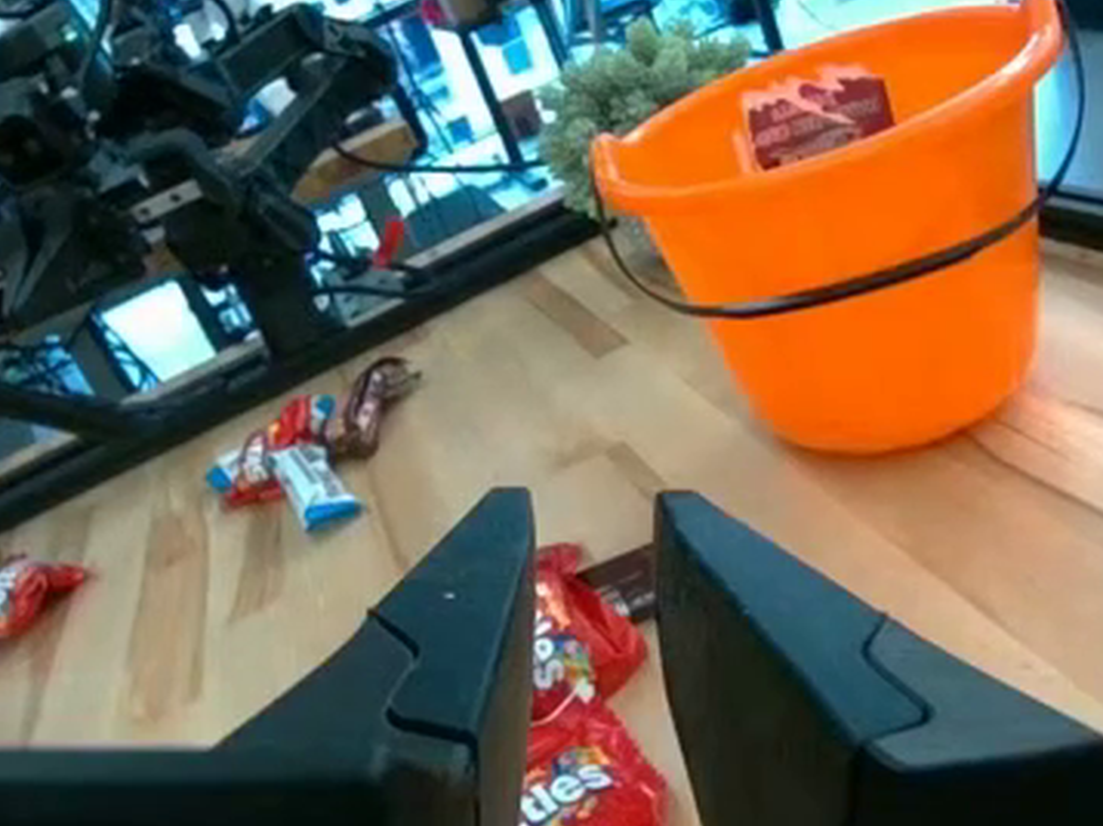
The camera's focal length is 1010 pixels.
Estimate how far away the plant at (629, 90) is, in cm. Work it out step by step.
Real size ≈ 12.1 cm
Opposite edges: (553, 167), (692, 28)
Size in the image = √((692 - 553)² + (167 - 28)²) = 197 px
Depth = focal length × real size / size in the image = 1010 × 12.1 / 197 = 62.0 cm
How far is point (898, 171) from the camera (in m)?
0.304
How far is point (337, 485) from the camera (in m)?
0.542
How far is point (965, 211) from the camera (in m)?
0.318
